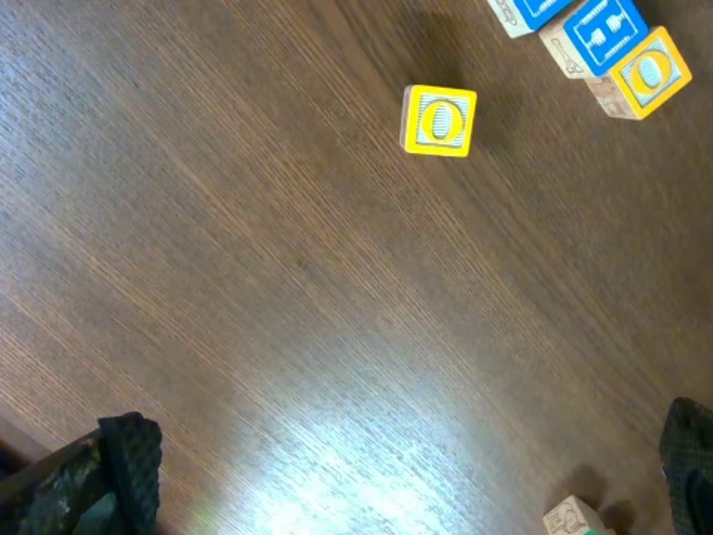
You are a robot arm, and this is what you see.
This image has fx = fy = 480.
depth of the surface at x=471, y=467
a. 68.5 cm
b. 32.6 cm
b.
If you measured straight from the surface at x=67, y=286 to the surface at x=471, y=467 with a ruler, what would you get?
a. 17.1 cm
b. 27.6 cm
b.
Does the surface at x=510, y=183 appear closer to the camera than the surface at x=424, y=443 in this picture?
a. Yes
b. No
a.
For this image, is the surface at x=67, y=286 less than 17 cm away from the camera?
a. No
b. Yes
a.
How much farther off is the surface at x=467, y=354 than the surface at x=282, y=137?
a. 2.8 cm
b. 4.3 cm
b.
